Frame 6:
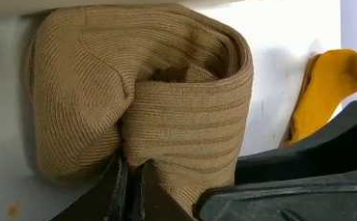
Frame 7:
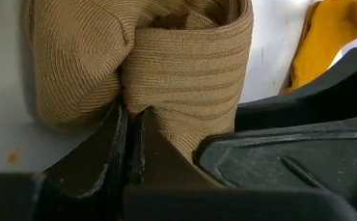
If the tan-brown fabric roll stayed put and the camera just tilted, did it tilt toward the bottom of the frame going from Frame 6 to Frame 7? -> yes
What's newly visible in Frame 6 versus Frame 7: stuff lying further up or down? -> up
